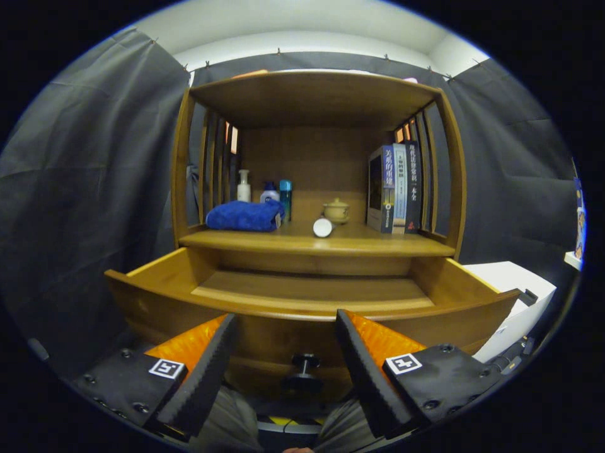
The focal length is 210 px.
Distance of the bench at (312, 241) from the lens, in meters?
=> About 0.386 m from the camera.
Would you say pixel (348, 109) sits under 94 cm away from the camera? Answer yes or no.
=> yes
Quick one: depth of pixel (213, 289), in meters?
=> 0.389 m or so.
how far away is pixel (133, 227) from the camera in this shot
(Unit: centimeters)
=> Estimated at 70.7 cm.
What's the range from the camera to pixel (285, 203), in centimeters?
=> The camera is 63.3 cm from pixel (285, 203).
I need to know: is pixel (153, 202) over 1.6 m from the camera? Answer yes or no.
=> no
